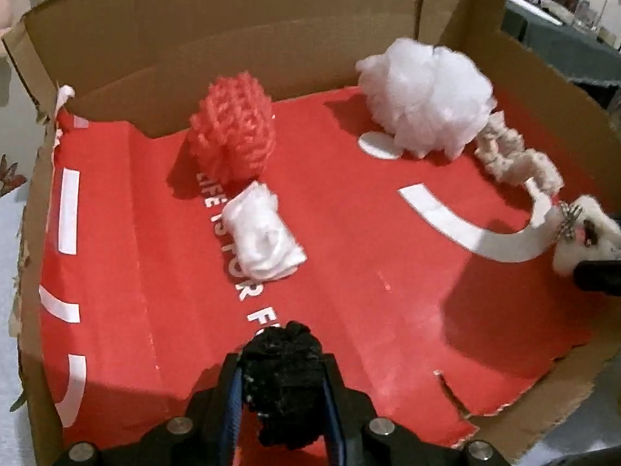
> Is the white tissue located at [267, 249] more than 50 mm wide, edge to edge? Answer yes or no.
no
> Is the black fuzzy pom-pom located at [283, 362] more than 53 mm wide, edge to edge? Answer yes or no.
no
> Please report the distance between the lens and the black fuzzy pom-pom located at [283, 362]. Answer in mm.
108 mm
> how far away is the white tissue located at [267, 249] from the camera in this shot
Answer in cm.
15.1 cm
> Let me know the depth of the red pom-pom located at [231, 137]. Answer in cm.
15.6 cm
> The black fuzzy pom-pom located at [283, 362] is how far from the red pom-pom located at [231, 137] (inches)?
4.4 in
